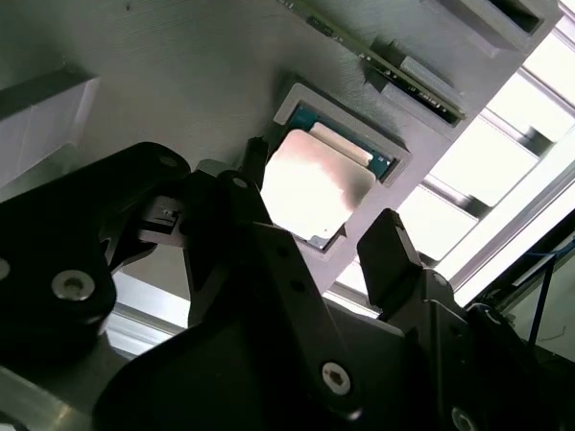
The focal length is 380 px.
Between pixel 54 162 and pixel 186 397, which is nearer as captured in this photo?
pixel 186 397

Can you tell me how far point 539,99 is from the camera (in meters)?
0.16

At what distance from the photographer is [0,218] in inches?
2.65

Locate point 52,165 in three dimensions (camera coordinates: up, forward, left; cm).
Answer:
(2.3, 17.3, 10.7)

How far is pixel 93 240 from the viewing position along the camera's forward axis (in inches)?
2.87

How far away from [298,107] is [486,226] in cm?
12.0

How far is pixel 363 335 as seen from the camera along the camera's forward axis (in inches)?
3.33

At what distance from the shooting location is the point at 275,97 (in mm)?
156

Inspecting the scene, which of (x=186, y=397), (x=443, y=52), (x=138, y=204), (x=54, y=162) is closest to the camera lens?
(x=186, y=397)

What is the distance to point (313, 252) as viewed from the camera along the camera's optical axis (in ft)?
0.59

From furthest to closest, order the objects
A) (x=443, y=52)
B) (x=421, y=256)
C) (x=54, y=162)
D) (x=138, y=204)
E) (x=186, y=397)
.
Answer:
(x=421, y=256)
(x=54, y=162)
(x=443, y=52)
(x=138, y=204)
(x=186, y=397)

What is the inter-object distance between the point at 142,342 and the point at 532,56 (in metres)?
0.26

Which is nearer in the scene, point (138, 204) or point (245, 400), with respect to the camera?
point (245, 400)

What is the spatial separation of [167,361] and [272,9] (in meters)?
0.13

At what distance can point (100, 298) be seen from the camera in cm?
6.3

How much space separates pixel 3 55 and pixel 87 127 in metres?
0.04

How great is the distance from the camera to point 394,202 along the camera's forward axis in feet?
0.59

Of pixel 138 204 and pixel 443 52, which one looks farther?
pixel 443 52

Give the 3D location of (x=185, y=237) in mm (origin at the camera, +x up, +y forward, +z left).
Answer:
(-6, 108, 29)

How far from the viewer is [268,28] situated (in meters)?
0.14

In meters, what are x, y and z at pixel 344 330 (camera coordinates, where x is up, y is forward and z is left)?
(-0.025, 0.083, -0.012)

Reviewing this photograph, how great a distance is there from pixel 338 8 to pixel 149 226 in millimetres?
104

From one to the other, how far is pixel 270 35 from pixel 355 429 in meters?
0.13
